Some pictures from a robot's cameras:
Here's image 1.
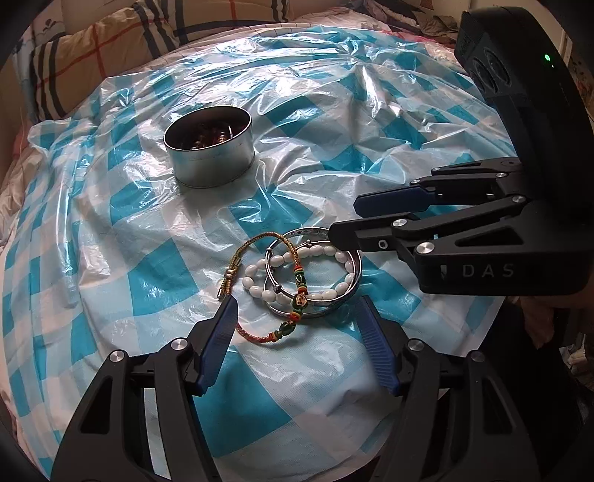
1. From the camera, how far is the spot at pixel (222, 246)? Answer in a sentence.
Measured from the camera, the spot at pixel (222, 246) is 17.7cm away.
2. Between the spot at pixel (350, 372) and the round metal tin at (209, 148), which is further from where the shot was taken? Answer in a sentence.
Of the round metal tin at (209, 148) and the spot at pixel (350, 372), the more remote from the camera is the round metal tin at (209, 148).
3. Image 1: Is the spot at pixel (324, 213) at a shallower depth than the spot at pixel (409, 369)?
No
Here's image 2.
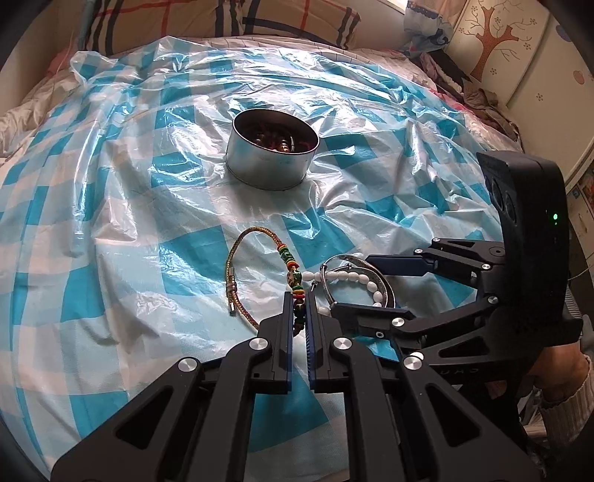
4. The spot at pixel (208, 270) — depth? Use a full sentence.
The distance from the camera to the spot at pixel (208, 270) comes out to 16.4cm.
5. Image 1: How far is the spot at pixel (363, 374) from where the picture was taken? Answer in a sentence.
The photo places the spot at pixel (363, 374) at a depth of 10.0cm.
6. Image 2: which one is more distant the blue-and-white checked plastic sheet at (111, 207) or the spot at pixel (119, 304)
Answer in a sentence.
Of the blue-and-white checked plastic sheet at (111, 207) and the spot at pixel (119, 304), the more distant from the viewpoint is the blue-and-white checked plastic sheet at (111, 207).
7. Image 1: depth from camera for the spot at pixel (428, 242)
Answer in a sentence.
By my estimate, the spot at pixel (428, 242) is 7.6cm from the camera.
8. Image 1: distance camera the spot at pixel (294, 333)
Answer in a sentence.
From the lens, the spot at pixel (294, 333) is about 12.6cm away.
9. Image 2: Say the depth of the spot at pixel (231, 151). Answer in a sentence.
In camera coordinates, the spot at pixel (231, 151) has a depth of 22.2cm.
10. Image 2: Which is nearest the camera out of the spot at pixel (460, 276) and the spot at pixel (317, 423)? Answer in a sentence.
Between the spot at pixel (460, 276) and the spot at pixel (317, 423), the lens is nearest to the spot at pixel (317, 423).
